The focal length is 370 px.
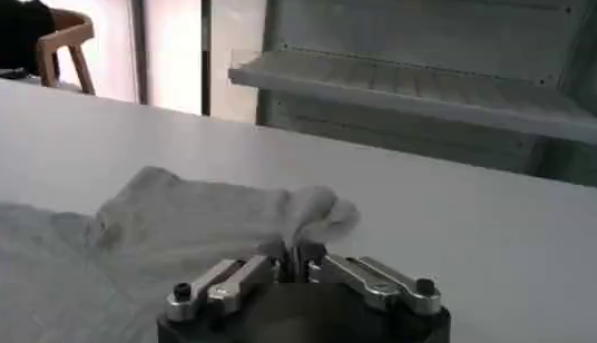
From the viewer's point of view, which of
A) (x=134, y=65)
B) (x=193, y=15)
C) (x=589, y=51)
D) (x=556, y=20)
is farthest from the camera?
(x=134, y=65)

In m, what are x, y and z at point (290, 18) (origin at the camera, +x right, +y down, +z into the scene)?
(-0.028, -0.503, 1.214)

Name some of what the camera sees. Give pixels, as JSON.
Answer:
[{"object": "shirt", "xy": [201, 213]}]

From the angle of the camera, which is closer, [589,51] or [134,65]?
[589,51]

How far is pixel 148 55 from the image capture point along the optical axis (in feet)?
5.554

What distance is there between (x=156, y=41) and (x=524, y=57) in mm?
1430

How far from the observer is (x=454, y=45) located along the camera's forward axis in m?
1.110

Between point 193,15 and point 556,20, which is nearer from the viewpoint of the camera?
point 556,20

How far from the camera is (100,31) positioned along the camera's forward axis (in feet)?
5.625

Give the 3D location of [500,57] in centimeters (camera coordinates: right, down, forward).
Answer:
(55.2, -31.2, 102.7)

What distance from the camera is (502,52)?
104.6 centimetres

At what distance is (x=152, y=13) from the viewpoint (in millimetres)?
1592

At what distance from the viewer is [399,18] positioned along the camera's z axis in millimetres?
1152

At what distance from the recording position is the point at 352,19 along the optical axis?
3.886 feet

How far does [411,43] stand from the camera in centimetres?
113.6

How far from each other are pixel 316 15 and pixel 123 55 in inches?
41.44

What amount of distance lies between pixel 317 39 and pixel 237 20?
0.876 feet

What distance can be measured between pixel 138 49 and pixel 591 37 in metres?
1.671
